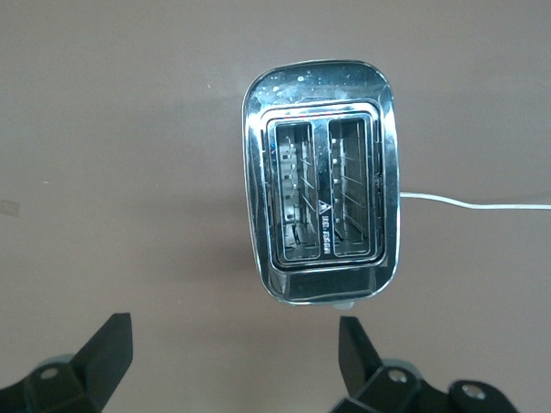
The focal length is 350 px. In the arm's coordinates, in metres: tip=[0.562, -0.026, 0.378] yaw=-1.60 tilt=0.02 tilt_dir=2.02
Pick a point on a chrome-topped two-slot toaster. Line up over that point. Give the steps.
Chrome-topped two-slot toaster: at (322, 203)
Spot straight below the gripper: (253, 228)
Gap right in the picture ≈ 0.070 m
Gap up in the picture ≈ 0.025 m
Picture right, in the arm's axes = (cos(yaw), sin(yaw)) = (cos(-1.60), sin(-1.60)) = (-0.029, -1.000)
Picture up, in the arm's axes = (-sin(yaw), cos(yaw)) = (1.000, -0.029)
Move = gap right * picture right + gap up * picture up = 0.070 * (-0.029, -1.000) + 0.025 * (1.000, -0.029) = (0.023, -0.071) m
Target = tip + move = (0.562, -0.026) + (0.023, -0.071) = (0.585, -0.097) m
Distance to move = sqrt(0.023^2 + (-0.071)^2) = 0.075 m
Lined up already (within 0.02 m)? 0.075 >= 0.02, so no
